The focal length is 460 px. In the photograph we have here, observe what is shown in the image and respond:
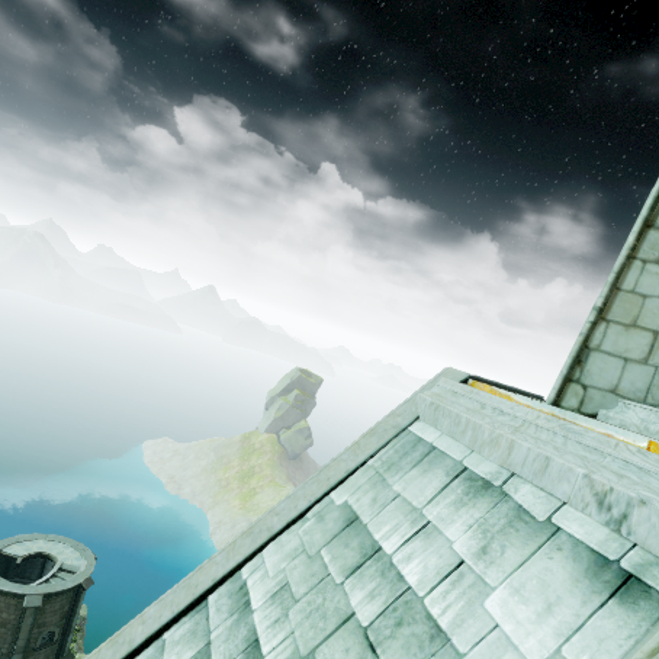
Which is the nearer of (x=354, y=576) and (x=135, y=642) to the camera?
(x=354, y=576)

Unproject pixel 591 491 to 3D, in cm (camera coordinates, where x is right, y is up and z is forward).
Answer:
(191, -119, 328)

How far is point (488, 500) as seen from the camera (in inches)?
154

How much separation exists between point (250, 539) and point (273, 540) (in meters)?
0.38

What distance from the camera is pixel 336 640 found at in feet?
11.7

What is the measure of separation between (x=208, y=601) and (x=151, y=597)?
64901 mm

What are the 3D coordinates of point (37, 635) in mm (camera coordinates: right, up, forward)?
(-18326, -19243, 27492)

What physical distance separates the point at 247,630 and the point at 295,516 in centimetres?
135

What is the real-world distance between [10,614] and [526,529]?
3507cm

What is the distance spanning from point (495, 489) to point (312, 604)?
6.44 feet

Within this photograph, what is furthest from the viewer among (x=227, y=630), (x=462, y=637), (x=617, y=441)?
(x=227, y=630)

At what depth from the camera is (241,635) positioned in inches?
167

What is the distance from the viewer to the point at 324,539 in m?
4.75

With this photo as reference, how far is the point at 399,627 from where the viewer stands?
3.33 metres

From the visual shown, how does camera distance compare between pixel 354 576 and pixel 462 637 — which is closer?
pixel 462 637

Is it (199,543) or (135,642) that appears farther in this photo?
(199,543)

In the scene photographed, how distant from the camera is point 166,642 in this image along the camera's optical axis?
15.8 ft

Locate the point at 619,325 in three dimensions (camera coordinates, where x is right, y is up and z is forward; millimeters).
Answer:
(3223, 10, 5189)

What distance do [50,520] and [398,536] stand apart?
83856 millimetres

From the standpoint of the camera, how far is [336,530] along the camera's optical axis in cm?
476

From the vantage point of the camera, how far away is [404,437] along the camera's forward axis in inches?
217

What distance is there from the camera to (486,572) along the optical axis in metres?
3.32

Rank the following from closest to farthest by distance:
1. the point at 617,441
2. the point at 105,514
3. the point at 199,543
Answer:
the point at 617,441
the point at 199,543
the point at 105,514
